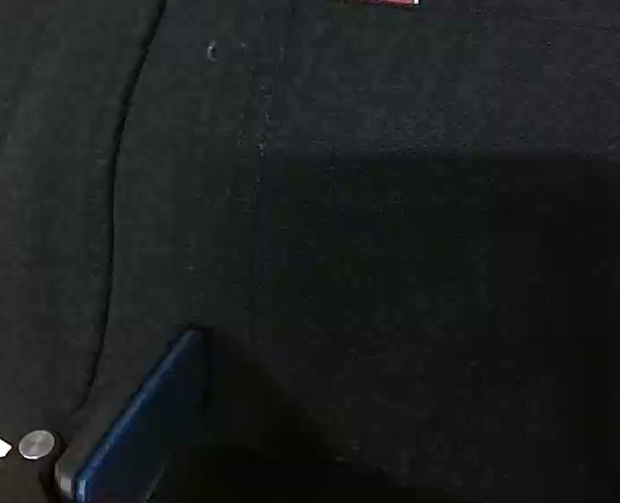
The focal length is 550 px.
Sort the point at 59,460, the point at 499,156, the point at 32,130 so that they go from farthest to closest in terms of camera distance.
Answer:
the point at 32,130 → the point at 499,156 → the point at 59,460

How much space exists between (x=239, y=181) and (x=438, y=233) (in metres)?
0.05

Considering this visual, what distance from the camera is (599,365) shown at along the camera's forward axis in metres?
0.10

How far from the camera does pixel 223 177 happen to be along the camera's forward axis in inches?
5.08

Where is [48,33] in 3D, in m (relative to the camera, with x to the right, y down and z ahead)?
(-0.092, -0.068, 0.159)

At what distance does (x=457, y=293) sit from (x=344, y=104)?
5.0 cm

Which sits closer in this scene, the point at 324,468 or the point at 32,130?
the point at 324,468

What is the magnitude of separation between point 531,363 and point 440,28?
79mm

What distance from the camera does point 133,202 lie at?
0.14 meters

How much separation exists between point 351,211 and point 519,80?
48 mm

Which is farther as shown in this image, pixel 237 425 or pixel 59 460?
pixel 237 425

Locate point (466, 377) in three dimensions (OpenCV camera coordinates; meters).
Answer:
(0.031, 0.027, 0.106)

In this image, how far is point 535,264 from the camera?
0.10 metres

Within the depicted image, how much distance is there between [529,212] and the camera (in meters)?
0.11

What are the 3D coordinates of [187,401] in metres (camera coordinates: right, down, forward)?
(-0.026, 0.031, 0.108)

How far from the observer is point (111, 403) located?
91mm

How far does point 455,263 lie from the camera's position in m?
0.11

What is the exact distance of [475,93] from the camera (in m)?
0.11

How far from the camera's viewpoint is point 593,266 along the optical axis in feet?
0.33

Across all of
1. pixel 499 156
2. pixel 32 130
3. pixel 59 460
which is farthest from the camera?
pixel 32 130

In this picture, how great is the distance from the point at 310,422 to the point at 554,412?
2.01 inches
